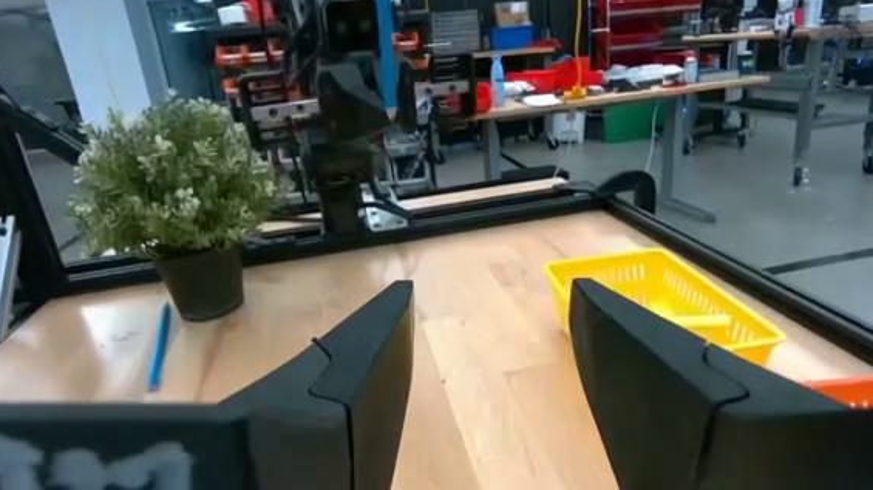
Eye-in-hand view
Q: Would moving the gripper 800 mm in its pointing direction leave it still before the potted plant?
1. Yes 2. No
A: 2
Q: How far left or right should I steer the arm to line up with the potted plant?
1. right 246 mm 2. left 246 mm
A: 2
